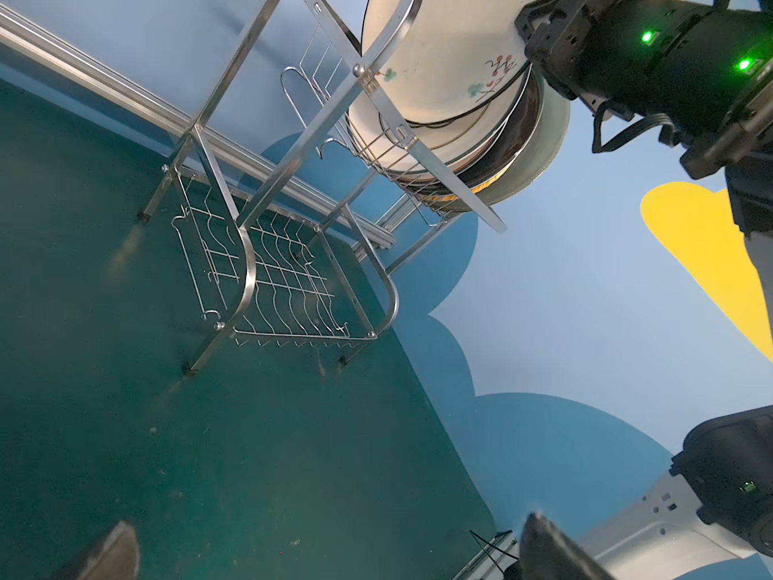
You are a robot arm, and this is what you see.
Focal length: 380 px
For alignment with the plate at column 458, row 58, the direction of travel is right.
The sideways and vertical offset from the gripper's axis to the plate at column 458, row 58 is 13.0 centimetres to the right and 12.8 centimetres up.
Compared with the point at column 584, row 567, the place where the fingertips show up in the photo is higher.
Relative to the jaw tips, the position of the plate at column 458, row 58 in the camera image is higher.
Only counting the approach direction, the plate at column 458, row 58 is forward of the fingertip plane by 37.0 centimetres.
